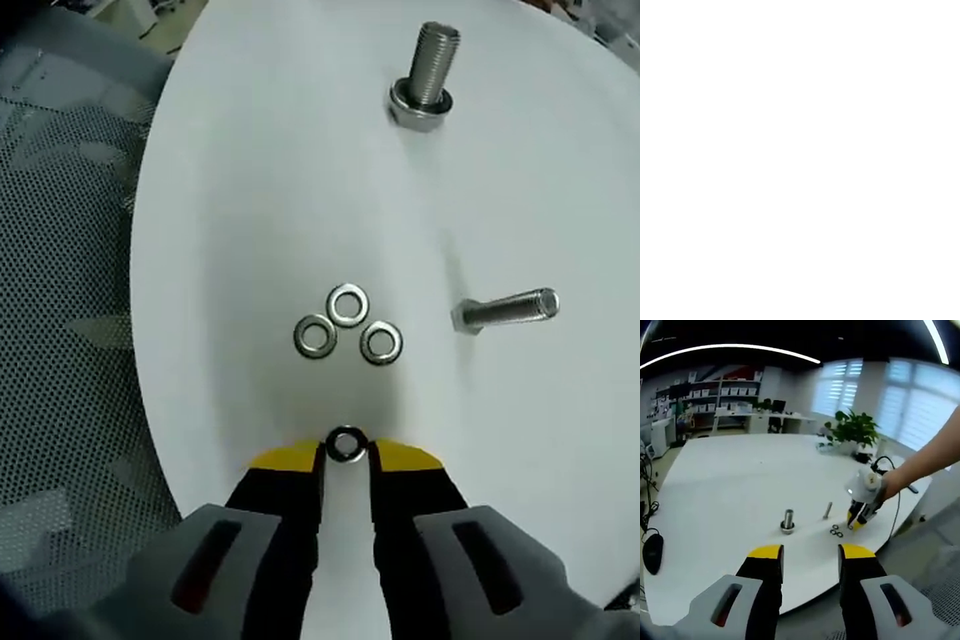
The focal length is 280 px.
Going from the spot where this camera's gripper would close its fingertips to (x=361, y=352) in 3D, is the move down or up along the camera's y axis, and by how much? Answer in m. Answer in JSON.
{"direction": "up", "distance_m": 0.041}

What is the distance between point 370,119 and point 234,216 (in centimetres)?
9.8

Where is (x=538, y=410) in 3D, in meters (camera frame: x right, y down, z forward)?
(0.121, 0.050, 0.116)

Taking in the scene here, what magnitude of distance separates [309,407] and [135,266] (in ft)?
0.419

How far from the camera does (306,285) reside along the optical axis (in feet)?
0.427

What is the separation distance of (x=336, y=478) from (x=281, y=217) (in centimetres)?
13.1

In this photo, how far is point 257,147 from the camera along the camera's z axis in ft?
0.455

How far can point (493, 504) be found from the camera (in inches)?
4.49

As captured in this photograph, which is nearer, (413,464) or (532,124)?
(413,464)

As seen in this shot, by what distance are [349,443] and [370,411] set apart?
1.8cm

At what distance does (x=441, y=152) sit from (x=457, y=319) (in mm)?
96

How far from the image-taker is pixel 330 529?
0.396 ft

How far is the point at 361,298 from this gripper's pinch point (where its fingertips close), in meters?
0.065

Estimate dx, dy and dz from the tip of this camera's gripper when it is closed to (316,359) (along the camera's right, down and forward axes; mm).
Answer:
(-20, -38, 0)

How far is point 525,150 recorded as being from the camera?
12.6 cm

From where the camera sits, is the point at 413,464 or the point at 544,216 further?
the point at 544,216

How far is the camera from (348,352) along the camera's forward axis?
0.415 ft

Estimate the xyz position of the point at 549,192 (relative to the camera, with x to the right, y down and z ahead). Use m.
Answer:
(0.147, -0.083, 0.123)

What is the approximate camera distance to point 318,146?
0.136 metres

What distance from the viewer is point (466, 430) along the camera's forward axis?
0.119 m

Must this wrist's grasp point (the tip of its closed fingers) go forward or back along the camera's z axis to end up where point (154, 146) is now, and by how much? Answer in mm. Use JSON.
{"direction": "forward", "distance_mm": 20}

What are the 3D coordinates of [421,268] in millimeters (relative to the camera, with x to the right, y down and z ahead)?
(48, -24, 127)

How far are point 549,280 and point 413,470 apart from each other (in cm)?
13.0

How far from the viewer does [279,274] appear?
13.1 cm
